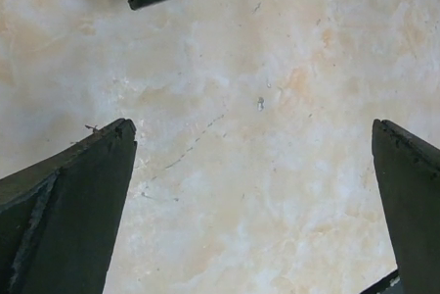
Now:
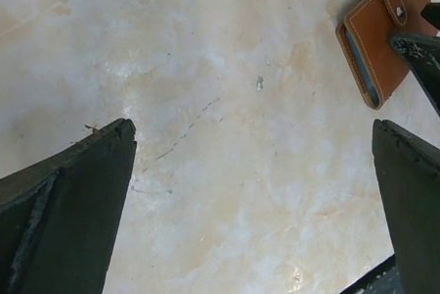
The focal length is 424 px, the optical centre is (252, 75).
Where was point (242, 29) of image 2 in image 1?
[245, 54]
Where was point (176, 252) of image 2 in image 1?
[180, 257]
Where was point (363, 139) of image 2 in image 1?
[357, 160]
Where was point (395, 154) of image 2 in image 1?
on the gripper
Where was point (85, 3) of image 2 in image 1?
[108, 25]
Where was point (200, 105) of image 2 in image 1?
[206, 121]
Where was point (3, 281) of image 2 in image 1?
on the gripper
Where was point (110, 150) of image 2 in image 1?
on the gripper
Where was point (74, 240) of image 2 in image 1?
on the gripper
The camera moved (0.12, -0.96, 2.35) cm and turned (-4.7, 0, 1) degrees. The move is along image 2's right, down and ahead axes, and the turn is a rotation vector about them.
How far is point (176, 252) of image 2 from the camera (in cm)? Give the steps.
Same point in image 1: (180, 257)
Lens distortion: small
Corrected for the turn = (180, 257) rotated by (4.7, 0, -1) degrees = (185, 218)
Parallax in y = 218 - 252 = -34 px
Pixels from centre = 218 - 75 = 143 px
Depth = (focal length * move down - pixels from centre * move ahead) / parallax = (424 * (-0.96) - 143 * 2.35) / (-34) = (-407.04 - 336.05) / (-34) = -743.09 / (-34) = 21.9 cm
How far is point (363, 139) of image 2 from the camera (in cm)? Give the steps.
Same point in image 1: (357, 160)
Lens distortion: small
Corrected for the turn = (357, 160) rotated by (4.7, 0, -1) degrees = (357, 123)
Parallax in y = 123 - 139 = -16 px
Pixels from centre = 123 - 75 = 48 px
Depth = (focal length * move down - pixels from centre * move ahead) / parallax = (424 * (-0.96) - 48 * 2.35) / (-16) = (-407.04 - 112.8) / (-16) = -519.84 / (-16) = 32.5 cm
